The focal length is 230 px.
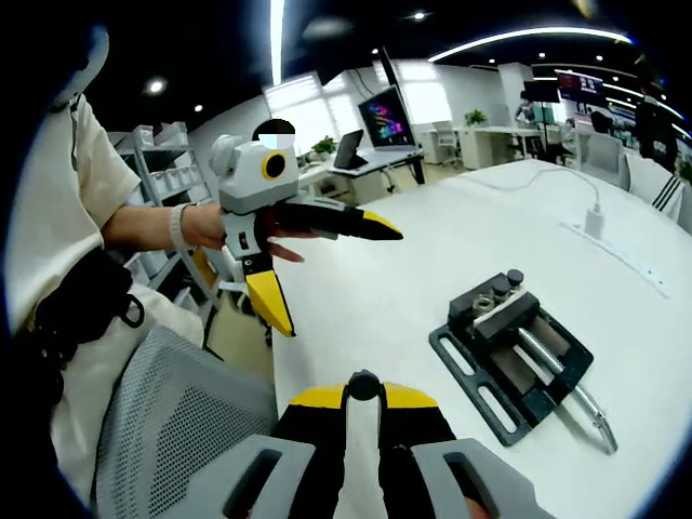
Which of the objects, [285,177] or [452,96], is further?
[452,96]

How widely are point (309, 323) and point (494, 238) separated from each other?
1.131ft

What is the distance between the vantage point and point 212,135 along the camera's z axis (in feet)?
10.281

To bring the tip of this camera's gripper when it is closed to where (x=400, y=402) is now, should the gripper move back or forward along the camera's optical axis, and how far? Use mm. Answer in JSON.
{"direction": "back", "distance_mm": 44}

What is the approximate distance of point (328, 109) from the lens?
11.539ft

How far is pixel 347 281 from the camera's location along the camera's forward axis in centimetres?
37.3

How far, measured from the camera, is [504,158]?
303.8cm

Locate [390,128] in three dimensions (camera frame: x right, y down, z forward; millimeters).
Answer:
(128, -555, 734)

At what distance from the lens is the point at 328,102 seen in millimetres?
3436

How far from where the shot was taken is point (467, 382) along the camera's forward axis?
0.588 feet

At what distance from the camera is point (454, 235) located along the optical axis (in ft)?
1.312

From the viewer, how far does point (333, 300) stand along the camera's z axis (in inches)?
13.56

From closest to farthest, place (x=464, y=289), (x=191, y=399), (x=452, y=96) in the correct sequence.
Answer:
(x=191, y=399) < (x=464, y=289) < (x=452, y=96)

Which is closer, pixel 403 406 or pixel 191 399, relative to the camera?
pixel 403 406

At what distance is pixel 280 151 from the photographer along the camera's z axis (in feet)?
0.577

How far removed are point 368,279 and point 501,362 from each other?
0.788ft

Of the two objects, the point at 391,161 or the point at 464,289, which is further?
the point at 391,161

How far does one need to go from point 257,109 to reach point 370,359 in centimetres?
472.4

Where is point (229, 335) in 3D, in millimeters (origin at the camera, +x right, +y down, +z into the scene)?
(-1005, 481, 1570)

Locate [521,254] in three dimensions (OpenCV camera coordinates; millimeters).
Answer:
(265, -33, 300)

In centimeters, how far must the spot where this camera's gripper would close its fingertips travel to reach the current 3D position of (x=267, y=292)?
8.0

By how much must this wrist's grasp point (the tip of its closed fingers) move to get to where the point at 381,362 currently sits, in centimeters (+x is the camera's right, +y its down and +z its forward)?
(2.2, 3.3, 10.8)

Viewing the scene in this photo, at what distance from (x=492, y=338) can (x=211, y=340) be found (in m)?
2.034

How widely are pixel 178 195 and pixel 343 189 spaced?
9.161 ft

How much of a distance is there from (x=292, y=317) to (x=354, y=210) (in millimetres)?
193

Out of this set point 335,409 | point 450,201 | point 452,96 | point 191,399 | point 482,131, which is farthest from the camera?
point 452,96

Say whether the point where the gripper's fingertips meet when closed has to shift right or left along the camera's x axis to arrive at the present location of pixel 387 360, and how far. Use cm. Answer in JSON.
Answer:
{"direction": "right", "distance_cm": 2.9}
